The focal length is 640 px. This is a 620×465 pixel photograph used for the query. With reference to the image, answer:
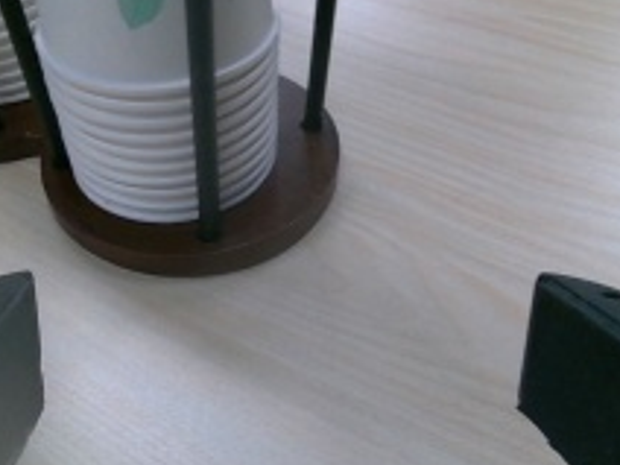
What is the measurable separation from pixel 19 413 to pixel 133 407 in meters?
0.09

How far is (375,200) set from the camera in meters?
0.23

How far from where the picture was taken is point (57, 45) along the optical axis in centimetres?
16.8

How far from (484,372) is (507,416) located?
0.01 metres

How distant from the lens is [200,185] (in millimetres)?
183

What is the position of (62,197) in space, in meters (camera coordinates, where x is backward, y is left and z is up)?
(-0.208, 0.084, 0.012)

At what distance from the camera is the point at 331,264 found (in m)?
0.21

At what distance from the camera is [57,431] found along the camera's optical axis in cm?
16.4

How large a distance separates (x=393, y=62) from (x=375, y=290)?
12.8 cm

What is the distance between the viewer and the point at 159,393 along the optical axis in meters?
0.17

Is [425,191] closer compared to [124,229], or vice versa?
[124,229]

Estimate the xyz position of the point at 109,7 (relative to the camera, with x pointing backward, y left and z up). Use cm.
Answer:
(-15.1, 4.9, 5.5)

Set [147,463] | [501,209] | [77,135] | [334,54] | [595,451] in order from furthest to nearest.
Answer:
[334,54]
[501,209]
[77,135]
[147,463]
[595,451]

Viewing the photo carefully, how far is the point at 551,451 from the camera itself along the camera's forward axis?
6.74 inches

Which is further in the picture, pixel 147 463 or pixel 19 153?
pixel 19 153

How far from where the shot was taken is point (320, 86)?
22.3 centimetres

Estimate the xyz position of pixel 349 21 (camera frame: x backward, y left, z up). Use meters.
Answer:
(-0.313, -0.017, 0.100)

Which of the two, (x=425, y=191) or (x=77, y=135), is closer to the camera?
(x=77, y=135)

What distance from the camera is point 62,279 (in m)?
0.20

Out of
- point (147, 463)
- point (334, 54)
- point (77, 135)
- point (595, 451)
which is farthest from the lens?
point (334, 54)

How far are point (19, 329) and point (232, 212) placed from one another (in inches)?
4.90

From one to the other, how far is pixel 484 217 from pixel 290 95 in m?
0.09

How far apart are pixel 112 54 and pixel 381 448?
12.4 centimetres
